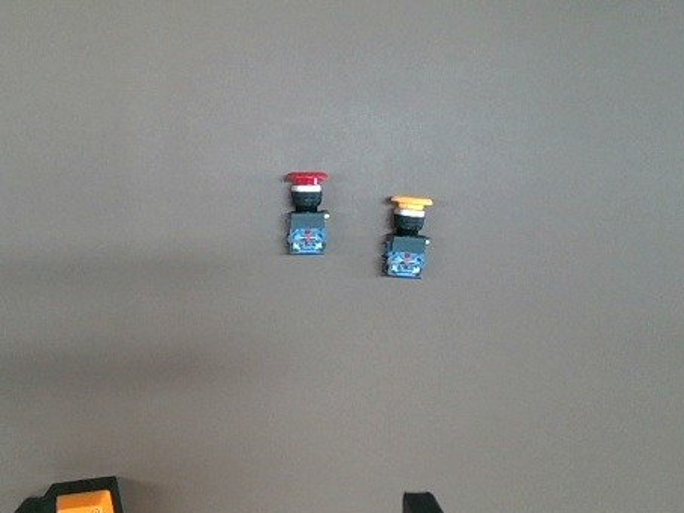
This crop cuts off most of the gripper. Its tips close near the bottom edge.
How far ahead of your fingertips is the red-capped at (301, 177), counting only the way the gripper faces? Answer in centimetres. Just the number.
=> 39.6
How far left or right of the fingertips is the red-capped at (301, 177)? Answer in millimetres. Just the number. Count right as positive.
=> 44
